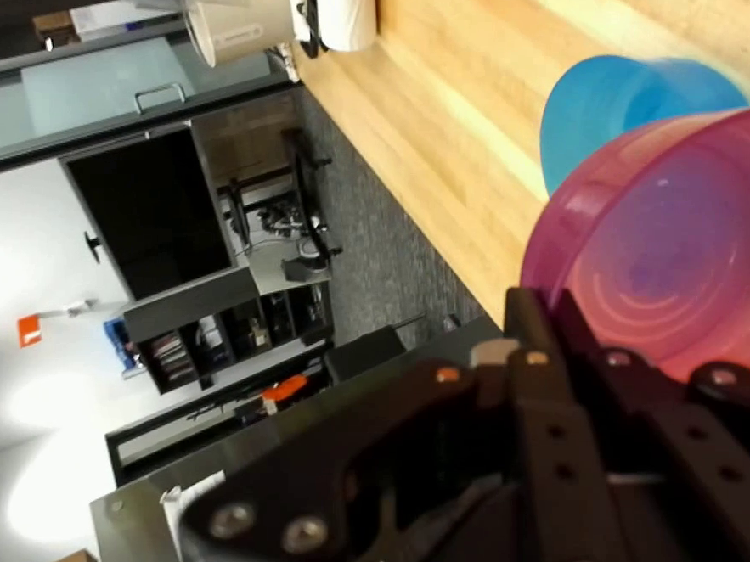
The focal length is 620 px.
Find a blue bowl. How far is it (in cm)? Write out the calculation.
Location: (617, 93)
Endpoints: (540, 139), (704, 65)
Span in pixels = sqrt((704 - 540)^2 + (139 - 65)^2) = 180 px
Actual span: about 8.9 cm
Depth = focal length * actual span / span in pixels = 620 * 8.9 / 180 = 30.7 cm
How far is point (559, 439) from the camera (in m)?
0.094
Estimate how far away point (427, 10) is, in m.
0.494
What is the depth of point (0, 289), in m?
3.940
